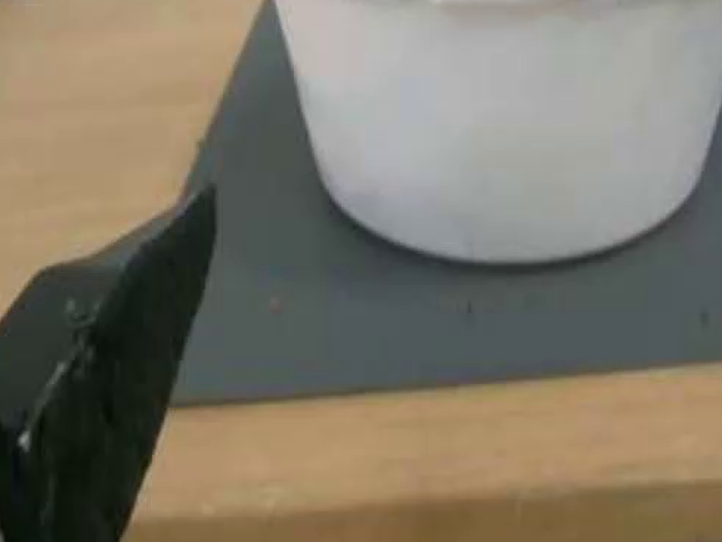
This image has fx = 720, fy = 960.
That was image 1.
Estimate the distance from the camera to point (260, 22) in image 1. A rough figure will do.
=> 21 inches
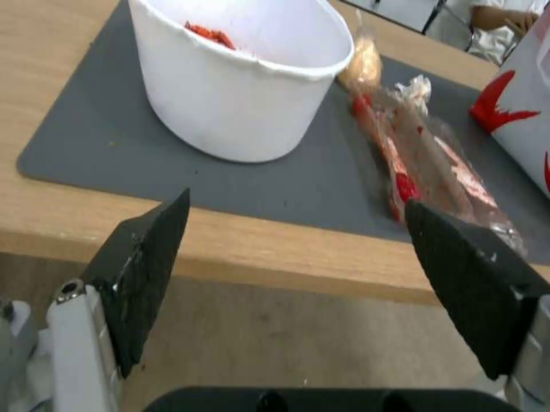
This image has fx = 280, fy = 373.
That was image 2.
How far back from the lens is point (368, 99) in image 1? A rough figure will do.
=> 11 inches
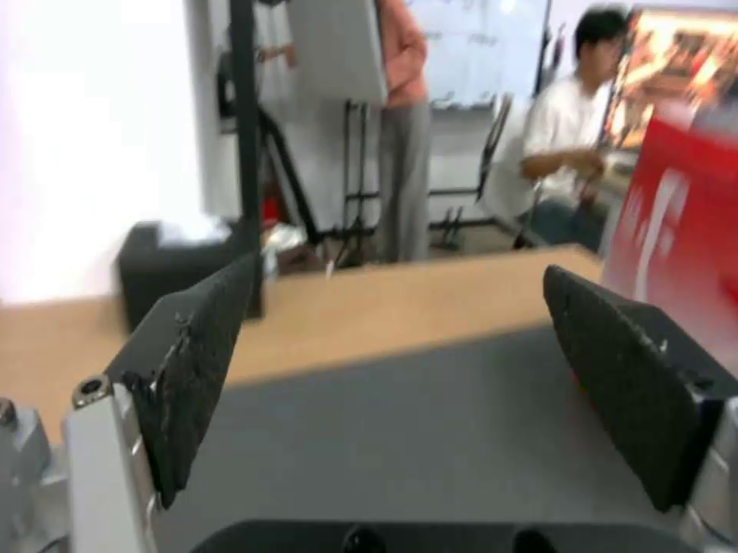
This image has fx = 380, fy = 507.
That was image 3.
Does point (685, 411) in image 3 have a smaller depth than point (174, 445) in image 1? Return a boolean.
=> true
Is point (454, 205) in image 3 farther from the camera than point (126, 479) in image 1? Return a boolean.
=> true
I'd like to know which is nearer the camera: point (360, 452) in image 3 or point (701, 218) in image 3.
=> point (701, 218) in image 3
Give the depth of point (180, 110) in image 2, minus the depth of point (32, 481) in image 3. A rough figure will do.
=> 7 inches
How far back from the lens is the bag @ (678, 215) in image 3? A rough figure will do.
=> 14 inches
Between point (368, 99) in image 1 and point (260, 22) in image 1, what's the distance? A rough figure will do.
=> 12 inches
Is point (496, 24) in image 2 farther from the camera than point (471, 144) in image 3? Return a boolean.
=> false
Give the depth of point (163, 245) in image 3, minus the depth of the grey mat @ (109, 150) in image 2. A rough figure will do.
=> 12 inches
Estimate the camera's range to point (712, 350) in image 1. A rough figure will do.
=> 10 inches
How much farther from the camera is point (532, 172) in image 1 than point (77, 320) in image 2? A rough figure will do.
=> 8 inches
